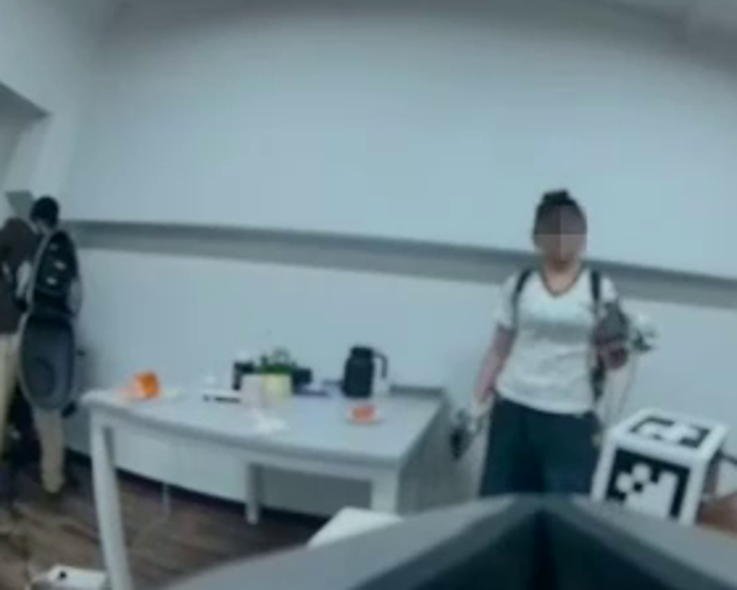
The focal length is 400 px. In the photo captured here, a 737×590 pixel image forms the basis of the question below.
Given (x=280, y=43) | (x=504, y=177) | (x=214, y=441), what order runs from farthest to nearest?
1. (x=280, y=43)
2. (x=504, y=177)
3. (x=214, y=441)

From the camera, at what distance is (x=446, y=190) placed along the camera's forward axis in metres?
1.84

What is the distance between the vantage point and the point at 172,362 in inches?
90.66

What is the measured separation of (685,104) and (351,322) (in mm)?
2128

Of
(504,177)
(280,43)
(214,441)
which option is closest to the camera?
(214,441)

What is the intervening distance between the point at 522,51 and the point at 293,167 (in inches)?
52.24

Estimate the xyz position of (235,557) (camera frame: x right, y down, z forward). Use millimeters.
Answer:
(-657, 1109, 1661)

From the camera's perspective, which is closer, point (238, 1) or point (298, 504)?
point (298, 504)

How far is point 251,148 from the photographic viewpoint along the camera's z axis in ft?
7.09

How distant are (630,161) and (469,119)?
0.84 m

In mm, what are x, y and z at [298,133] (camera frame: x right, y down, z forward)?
(-389, -819, 2093)

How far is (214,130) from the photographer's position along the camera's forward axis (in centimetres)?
224.7

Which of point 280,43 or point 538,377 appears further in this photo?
point 280,43

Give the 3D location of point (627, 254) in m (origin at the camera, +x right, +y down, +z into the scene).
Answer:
(1.182, -0.205, 1.573)

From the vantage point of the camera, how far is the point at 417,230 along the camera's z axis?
1862 mm

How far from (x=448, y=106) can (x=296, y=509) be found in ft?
7.06

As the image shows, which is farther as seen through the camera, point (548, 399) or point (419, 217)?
point (419, 217)

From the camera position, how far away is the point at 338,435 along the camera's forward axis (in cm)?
108.4

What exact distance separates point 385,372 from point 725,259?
5.792ft

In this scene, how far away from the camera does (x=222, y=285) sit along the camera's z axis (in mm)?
2252

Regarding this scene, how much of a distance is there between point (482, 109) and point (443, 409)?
148.6 centimetres

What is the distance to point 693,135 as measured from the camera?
59.55 inches

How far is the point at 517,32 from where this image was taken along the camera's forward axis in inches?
72.29
